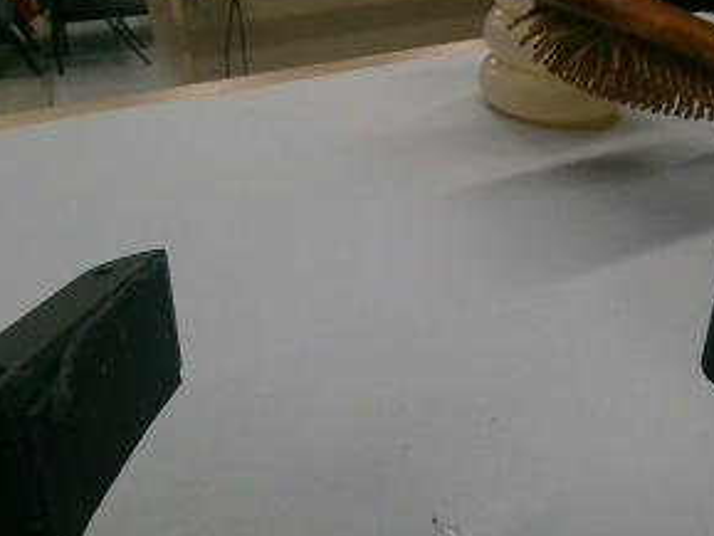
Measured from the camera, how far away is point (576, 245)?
0.781ft

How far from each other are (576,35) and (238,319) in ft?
0.653

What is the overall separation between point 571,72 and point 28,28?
367.8 cm

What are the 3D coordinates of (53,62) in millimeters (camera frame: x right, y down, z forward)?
(-1702, -1153, 3054)

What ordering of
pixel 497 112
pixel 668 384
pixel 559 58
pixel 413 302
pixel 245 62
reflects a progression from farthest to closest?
pixel 245 62, pixel 497 112, pixel 559 58, pixel 413 302, pixel 668 384

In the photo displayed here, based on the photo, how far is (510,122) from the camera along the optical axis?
1.171 feet

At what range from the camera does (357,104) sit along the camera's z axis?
0.394m

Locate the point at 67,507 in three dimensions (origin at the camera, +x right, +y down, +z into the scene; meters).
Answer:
(-0.034, 0.029, 0.066)

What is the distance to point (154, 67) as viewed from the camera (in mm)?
2870

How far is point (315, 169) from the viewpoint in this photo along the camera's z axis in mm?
308

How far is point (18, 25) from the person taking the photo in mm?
3064

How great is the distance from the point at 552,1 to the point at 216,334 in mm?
204

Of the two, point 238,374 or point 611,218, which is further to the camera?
point 611,218

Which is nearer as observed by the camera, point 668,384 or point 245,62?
point 668,384

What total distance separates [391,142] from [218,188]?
11.3 cm

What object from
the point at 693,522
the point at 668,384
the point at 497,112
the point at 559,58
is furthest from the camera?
the point at 497,112

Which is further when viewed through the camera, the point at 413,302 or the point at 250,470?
the point at 413,302

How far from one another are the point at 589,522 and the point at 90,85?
307.2cm

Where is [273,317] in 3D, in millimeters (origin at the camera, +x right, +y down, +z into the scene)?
(-32, 19, 206)

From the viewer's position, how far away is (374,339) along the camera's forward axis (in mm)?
194

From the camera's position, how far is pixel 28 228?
0.868ft

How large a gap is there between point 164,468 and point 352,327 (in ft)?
0.253

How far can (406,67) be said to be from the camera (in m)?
0.461
